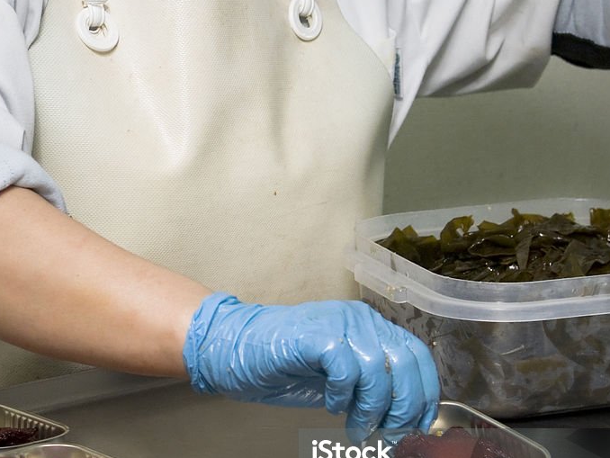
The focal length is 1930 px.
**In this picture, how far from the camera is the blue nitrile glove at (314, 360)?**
Approx. 1229 mm

